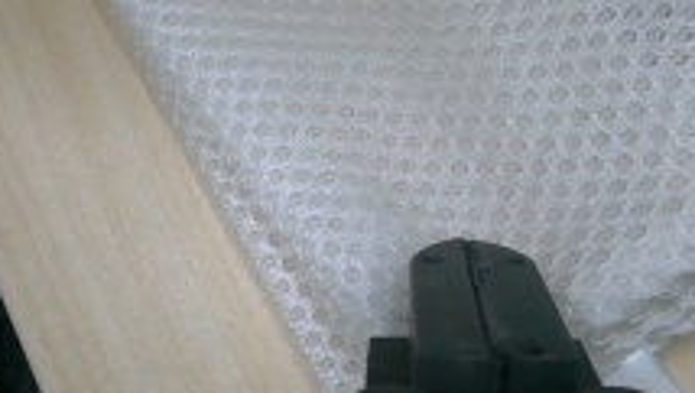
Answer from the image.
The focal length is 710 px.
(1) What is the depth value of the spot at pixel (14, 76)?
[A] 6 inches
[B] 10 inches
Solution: A
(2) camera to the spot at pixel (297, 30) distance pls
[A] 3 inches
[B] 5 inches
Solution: B
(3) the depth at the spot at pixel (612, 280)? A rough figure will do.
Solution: 4 inches
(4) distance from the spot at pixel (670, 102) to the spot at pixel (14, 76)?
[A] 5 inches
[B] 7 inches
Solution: A
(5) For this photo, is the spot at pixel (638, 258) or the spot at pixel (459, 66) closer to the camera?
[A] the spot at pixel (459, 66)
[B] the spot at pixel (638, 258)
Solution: B
